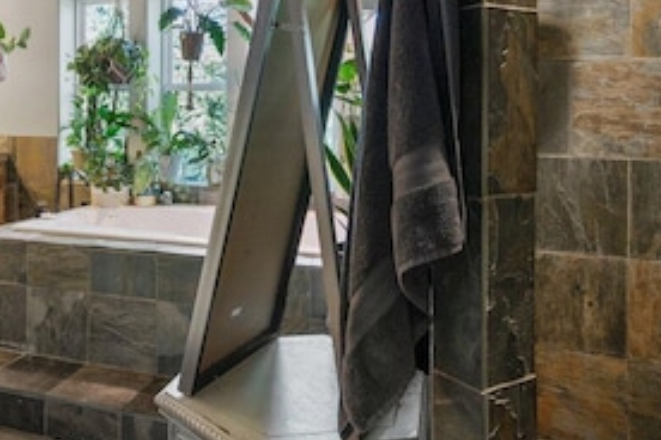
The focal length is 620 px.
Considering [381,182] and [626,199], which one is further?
[626,199]

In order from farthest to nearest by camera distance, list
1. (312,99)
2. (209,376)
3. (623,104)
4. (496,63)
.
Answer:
(623,104) → (209,376) → (312,99) → (496,63)

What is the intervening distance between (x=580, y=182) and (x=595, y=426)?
804 millimetres

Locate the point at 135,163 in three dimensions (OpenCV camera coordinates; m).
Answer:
(-1.20, -0.34, 3.59)

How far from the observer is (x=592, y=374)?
2350mm

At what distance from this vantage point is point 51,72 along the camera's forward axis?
385 cm

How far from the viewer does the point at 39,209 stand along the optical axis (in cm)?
394

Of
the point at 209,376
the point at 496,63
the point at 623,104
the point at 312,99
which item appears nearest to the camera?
the point at 496,63

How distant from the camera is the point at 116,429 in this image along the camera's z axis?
88.1 inches

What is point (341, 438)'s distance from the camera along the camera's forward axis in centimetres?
137

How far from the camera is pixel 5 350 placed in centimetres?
250

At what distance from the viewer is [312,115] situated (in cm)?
132

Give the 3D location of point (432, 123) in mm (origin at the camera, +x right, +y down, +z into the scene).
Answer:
(164, -174, 1103)

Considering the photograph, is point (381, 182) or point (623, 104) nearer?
point (381, 182)

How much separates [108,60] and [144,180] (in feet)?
2.45

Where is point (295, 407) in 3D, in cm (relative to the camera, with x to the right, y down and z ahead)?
(-10, 41, 148)

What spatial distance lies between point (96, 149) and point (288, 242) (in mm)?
2312

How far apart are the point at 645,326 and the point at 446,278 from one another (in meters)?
1.34

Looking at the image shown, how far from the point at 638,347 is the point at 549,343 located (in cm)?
25

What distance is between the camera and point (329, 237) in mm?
1360

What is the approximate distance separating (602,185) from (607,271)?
281 millimetres

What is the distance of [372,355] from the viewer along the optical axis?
1.32m

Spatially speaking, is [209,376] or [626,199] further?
[626,199]
